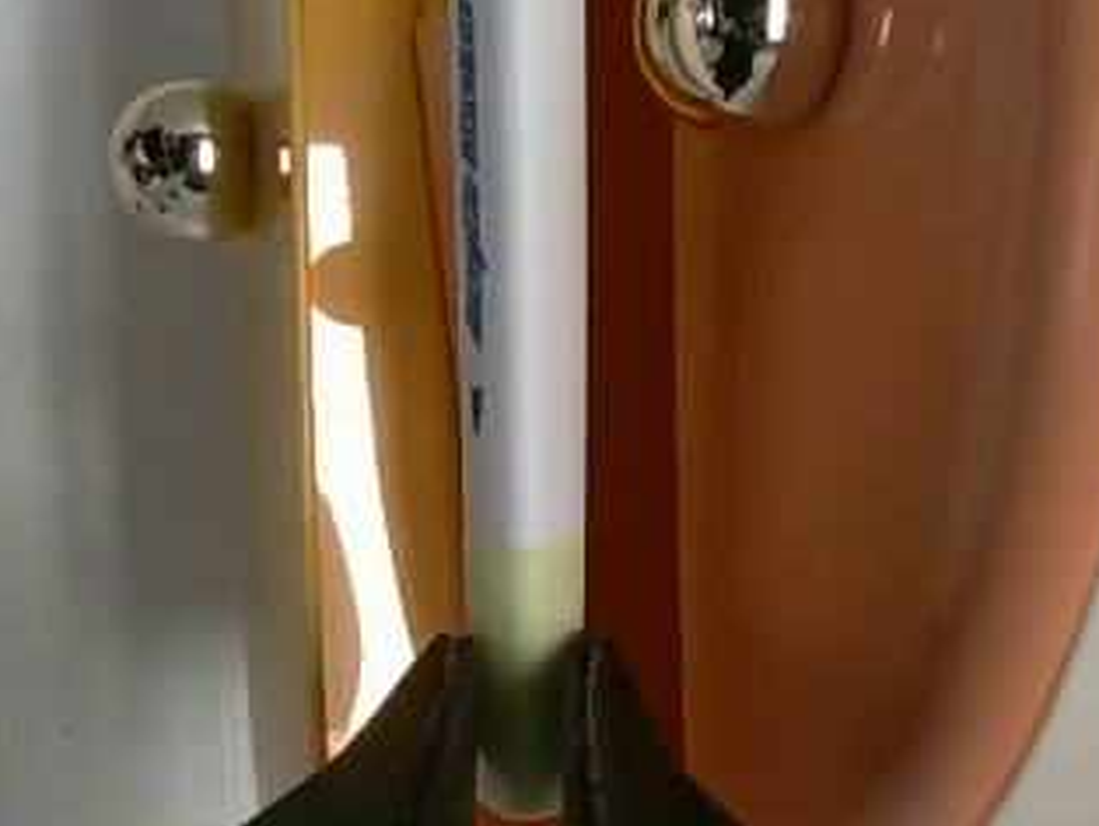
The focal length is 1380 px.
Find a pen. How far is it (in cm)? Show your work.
Position in the image: (519, 180)
Edge pixels: (455, 236), (584, 235)
Size in the image = √((584 − 455)² + (236 − 235)²) = 129 px
Physical size ≈ 1.3 cm
Depth = focal length × physical size ÷ size in the image = 1380 × 1.3 ÷ 129 = 13.9 cm
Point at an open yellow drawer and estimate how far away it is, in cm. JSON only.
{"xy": [358, 180], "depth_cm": 17.9}
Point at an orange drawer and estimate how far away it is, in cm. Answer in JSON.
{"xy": [971, 285], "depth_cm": 12.2}
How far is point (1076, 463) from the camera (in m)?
0.112
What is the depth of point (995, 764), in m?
0.127
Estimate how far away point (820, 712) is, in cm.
14.9
